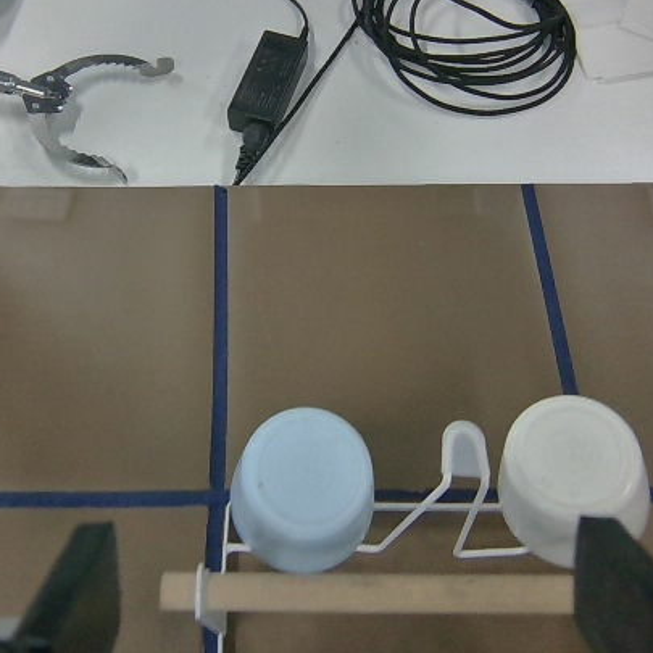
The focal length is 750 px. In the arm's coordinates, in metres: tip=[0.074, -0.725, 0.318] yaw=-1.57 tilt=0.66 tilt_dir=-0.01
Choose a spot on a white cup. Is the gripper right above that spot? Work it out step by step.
White cup: pixel (303, 476)
Where the gripper would land: (321, 616)
Offset right in the image ≈ -0.005 m
Offset up in the image ≈ 0.056 m
Image right, in the arm's axes = (cos(yaw), sin(yaw)) = (cos(-1.57), sin(-1.57)) = (0.001, -1.000)
Image up, in the arm's axes = (-sin(yaw), cos(yaw)) = (1.000, 0.001)
Move = offset right · image right + offset up · image up = -0.005 · (0.001, -1.000) + 0.056 · (1.000, 0.001) = (0.056, 0.005) m
New position = tip + move = (0.074, -0.725) + (0.056, 0.005) = (0.130, -0.720) m
Length of the move = √(0.056² + 0.005²) = 0.056 m
Lined up (within 0.02 m)? 0.056 ≥ 0.02, so no
